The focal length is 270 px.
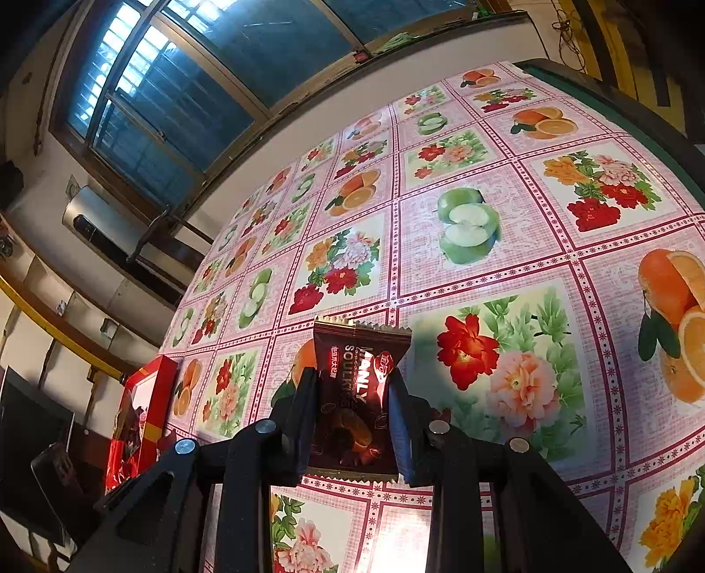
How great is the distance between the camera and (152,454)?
0.850 ft

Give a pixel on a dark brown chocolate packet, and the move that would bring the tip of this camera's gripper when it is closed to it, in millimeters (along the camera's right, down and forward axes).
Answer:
(357, 366), offset (2, -11, -18)

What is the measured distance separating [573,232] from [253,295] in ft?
1.084

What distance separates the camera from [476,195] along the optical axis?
191mm

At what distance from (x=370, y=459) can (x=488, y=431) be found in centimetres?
5.8

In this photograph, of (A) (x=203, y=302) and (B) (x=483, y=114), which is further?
(A) (x=203, y=302)

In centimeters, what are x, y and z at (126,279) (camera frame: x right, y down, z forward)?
(-186.7, -20.6, 170.0)

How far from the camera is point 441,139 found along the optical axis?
274 millimetres

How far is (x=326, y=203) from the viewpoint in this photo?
13.62 inches

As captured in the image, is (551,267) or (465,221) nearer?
(551,267)

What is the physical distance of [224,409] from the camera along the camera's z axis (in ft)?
0.769

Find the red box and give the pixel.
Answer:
(149, 396)

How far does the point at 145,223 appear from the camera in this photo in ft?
5.433

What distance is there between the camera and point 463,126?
0.262 metres

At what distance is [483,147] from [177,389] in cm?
50.1

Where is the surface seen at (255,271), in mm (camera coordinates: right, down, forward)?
(-130, -45, 360)

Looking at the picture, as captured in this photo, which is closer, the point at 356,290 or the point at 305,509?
the point at 305,509

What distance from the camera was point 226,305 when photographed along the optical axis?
1.201 feet

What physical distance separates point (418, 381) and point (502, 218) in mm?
127
